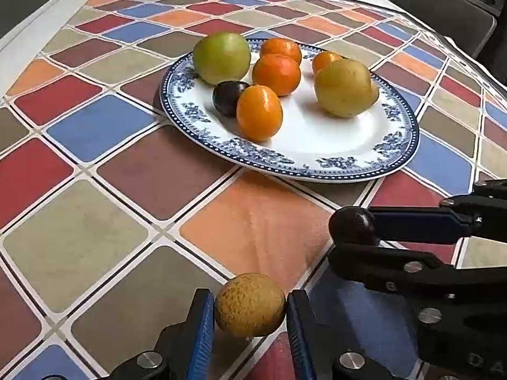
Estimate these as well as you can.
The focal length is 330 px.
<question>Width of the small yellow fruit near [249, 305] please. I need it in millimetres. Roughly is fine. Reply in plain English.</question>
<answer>Edge to edge, the small yellow fruit near [249, 305] spans 25mm.</answer>
